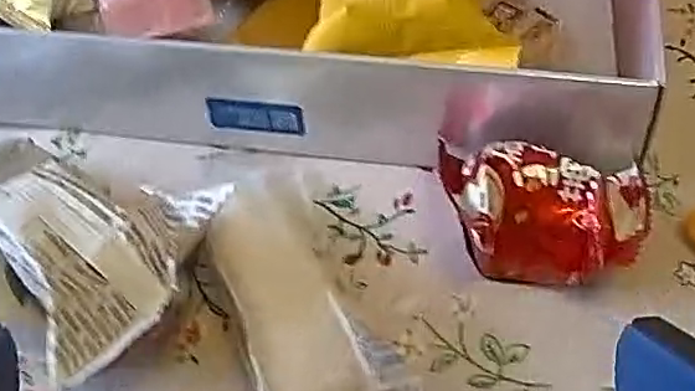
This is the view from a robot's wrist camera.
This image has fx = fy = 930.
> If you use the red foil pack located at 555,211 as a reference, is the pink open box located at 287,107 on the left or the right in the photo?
Left
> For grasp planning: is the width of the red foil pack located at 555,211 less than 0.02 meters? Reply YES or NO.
NO
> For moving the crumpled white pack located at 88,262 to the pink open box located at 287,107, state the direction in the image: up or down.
Up
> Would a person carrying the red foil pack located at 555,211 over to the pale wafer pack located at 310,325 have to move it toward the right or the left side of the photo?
Left
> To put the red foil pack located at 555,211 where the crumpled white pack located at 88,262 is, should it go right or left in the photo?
Left
